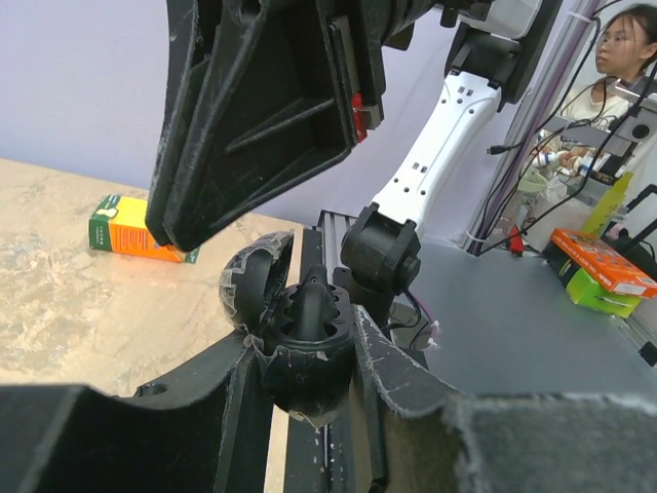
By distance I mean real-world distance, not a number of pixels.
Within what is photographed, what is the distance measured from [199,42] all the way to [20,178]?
64.6 cm

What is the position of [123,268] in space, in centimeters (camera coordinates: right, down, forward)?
(-26.5, 2.4, 49.9)

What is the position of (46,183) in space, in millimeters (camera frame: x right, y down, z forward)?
(-450, -104, 618)

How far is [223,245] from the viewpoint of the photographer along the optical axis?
599mm

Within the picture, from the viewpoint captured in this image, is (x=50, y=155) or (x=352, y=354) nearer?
(x=352, y=354)

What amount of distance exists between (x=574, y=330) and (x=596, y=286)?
0.346 feet

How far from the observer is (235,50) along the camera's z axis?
12.3 centimetres

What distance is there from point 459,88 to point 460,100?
1.4 centimetres

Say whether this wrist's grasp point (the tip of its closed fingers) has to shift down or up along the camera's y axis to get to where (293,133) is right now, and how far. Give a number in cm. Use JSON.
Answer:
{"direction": "up", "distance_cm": 7.0}

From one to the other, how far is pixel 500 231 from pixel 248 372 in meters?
0.80

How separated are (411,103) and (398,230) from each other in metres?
0.33

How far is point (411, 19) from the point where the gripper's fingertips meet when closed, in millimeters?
162

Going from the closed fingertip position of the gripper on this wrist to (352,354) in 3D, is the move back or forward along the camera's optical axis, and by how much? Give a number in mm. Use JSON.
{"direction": "back", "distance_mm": 39}

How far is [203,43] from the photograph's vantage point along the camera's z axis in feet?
0.45

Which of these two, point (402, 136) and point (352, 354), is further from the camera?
point (402, 136)

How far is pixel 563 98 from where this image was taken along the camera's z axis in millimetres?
642

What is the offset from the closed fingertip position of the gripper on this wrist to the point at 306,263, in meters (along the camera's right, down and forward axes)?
(-0.036, -0.003, 0.471)

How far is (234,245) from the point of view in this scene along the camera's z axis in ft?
1.99

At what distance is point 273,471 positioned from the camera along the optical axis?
1.099 ft

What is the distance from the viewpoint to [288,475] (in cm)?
33.7

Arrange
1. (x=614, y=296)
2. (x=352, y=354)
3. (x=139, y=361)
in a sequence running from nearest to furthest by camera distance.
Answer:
(x=352, y=354) → (x=139, y=361) → (x=614, y=296)

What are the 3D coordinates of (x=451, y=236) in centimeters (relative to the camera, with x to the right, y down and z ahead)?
(23.2, -2.6, 80.0)

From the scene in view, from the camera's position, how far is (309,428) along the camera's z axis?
1.248ft

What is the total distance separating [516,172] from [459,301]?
265mm

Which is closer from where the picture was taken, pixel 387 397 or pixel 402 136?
pixel 387 397

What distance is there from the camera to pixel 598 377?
551mm

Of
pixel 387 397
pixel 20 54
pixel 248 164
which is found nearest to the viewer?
pixel 387 397
